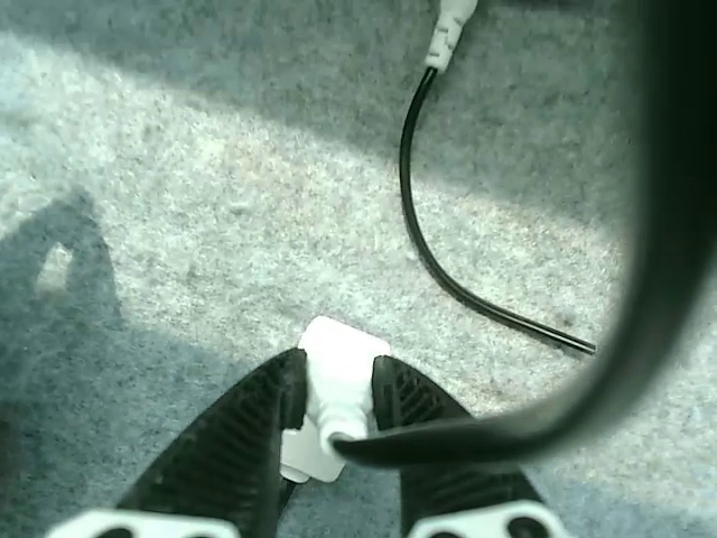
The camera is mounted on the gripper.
Q: Can you tell how far pixel (x=28, y=156) is from the camera in inches?
A: 6.5in
Q: Can you tell how far pixel (x=518, y=286) is from the camera in inches?
A: 6.8in
Q: Can you tell how far pixel (x=253, y=34) is from the camera in inches?
A: 6.3in
Q: Can you tell how far pixel (x=492, y=313) is from the camera in inches?
A: 6.8in
Q: Can you tell how far pixel (x=295, y=169) is from the camera in inches?
A: 6.5in
